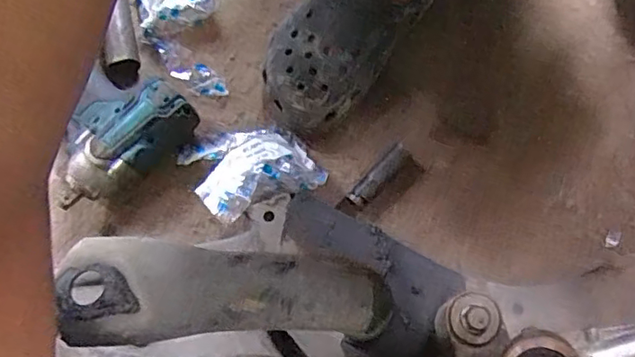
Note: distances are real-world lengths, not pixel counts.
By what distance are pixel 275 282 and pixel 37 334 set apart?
112mm

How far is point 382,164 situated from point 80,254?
30.6 cm

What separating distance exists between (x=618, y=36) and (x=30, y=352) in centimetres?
60.8

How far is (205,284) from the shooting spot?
304mm

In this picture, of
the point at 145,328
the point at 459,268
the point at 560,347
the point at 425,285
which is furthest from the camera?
the point at 459,268

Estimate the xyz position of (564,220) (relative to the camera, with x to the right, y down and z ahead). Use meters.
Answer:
(0.254, 0.043, 0.531)

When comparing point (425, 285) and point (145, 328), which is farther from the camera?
point (425, 285)

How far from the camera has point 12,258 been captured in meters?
0.235

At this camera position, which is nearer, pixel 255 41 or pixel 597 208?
pixel 597 208

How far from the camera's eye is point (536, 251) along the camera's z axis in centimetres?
52.3

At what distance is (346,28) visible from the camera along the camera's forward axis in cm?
53.9

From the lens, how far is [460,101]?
1.884ft

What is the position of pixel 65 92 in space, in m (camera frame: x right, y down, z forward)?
(-0.093, -0.032, 0.216)

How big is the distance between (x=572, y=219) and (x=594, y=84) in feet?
0.518

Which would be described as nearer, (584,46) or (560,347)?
(560,347)

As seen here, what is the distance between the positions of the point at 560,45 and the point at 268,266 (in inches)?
17.95

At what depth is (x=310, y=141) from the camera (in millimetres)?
557

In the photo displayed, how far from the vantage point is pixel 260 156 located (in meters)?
0.507

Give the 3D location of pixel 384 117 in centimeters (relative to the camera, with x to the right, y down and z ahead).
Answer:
(7.3, -6.5, 57.4)

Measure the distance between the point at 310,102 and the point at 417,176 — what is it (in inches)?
5.16

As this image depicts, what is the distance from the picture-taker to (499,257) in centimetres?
52.6

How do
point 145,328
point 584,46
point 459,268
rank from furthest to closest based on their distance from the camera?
point 584,46 > point 459,268 > point 145,328

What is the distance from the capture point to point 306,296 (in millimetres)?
311
